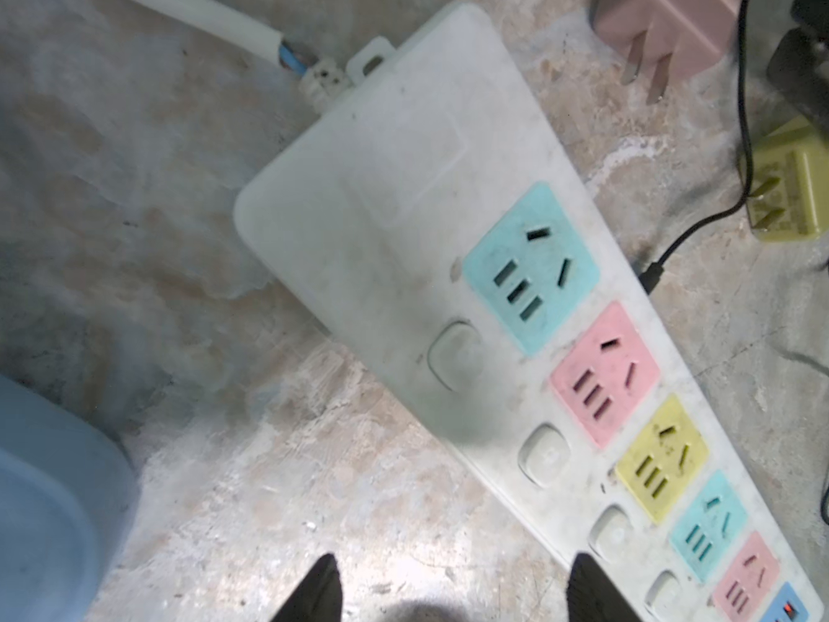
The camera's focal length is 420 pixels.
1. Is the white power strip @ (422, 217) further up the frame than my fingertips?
yes
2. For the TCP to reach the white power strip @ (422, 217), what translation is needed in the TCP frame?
0.8 centimeters left, 6.5 centimeters up and 4.3 centimeters forward
